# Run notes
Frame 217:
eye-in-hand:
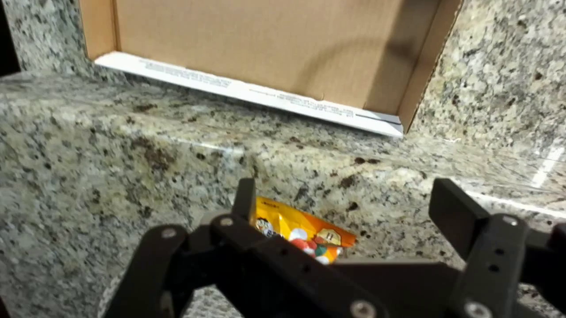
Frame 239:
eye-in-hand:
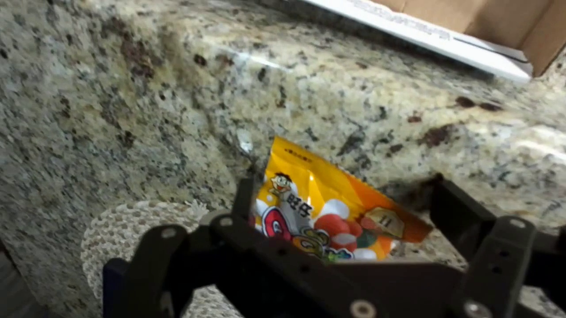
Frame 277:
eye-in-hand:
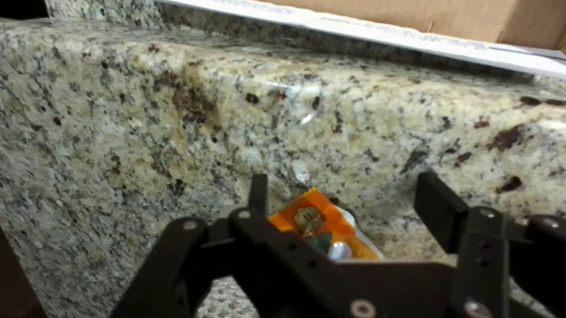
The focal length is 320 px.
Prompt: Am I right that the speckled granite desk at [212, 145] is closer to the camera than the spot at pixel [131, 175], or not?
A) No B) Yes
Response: B

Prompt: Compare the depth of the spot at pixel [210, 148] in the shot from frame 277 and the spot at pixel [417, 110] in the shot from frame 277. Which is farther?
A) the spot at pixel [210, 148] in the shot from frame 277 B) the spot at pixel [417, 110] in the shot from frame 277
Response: A

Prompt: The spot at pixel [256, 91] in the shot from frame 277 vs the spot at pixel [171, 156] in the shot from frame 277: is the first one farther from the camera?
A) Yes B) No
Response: B

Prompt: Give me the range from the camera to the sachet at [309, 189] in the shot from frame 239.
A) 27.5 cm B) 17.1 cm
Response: B

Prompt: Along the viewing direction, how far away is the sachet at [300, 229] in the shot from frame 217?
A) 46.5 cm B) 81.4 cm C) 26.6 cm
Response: C

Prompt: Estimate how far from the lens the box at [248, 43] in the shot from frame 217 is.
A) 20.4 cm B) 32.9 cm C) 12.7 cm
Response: B

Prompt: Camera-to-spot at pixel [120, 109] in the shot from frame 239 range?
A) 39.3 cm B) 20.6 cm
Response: B

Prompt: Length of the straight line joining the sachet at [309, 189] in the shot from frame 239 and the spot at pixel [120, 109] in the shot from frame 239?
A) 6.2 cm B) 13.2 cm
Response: B

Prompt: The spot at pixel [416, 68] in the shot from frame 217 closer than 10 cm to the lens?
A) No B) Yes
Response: A

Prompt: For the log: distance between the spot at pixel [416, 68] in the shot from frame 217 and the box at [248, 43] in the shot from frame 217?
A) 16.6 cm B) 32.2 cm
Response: A

